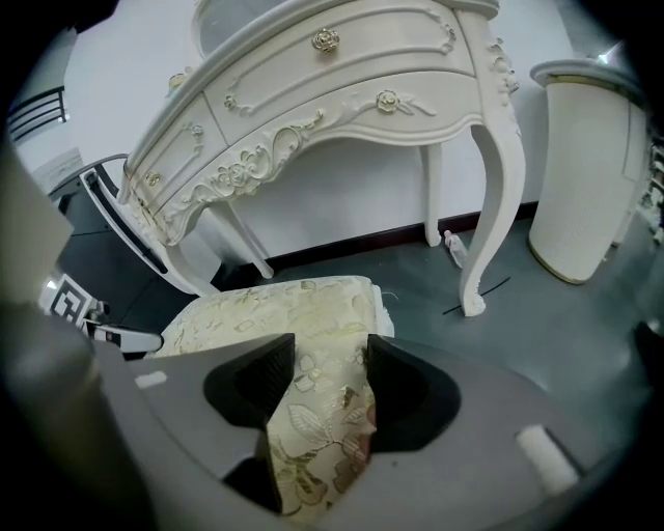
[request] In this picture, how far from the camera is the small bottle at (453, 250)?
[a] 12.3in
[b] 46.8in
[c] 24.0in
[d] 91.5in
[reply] c
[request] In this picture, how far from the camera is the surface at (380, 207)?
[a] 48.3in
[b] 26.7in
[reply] b
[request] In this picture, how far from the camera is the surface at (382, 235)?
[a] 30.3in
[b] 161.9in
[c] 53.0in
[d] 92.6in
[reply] a
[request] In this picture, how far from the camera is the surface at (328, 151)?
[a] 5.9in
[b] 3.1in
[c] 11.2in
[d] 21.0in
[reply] d
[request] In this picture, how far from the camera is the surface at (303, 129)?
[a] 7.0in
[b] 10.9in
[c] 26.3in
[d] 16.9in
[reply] a
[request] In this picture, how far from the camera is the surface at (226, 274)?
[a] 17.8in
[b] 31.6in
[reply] b
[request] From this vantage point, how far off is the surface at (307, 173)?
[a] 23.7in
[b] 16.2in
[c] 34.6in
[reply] a
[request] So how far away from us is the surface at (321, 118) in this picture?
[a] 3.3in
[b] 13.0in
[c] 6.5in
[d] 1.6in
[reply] c
